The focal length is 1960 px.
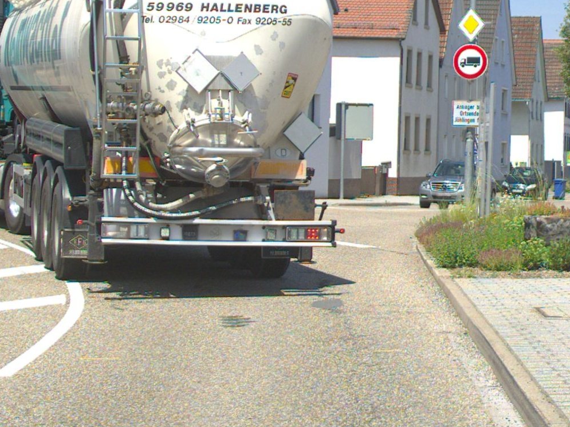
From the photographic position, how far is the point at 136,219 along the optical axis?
18.7m

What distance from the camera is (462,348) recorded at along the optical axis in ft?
47.9

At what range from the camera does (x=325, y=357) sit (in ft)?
46.4

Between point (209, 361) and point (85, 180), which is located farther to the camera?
point (85, 180)

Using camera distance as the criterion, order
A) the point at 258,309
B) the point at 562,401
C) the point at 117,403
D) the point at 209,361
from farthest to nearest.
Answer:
the point at 258,309 > the point at 209,361 > the point at 117,403 > the point at 562,401

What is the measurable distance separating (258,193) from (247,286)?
1744mm

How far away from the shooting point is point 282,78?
18626 mm

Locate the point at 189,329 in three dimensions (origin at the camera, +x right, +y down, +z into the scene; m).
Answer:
(-0.77, 0.94, 16.03)

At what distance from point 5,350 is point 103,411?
3423 mm

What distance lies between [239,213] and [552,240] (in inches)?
199

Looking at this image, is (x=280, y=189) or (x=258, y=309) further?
(x=280, y=189)

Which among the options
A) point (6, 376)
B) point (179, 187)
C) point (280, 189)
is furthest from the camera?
point (179, 187)

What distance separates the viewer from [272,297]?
763 inches

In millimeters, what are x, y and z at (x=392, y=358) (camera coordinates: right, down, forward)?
(768, 1032, 14058)

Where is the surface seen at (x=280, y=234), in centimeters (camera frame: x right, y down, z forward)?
(-4, 20, 1862)

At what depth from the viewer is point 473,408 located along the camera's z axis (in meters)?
11.4

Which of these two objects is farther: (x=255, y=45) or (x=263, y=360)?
(x=255, y=45)

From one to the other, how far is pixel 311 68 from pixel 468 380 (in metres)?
6.75

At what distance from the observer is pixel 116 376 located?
12968 mm

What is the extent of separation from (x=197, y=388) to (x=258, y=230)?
6258 millimetres

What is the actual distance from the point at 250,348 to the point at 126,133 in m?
4.94

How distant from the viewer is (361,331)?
16011 mm

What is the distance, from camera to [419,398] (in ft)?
39.0
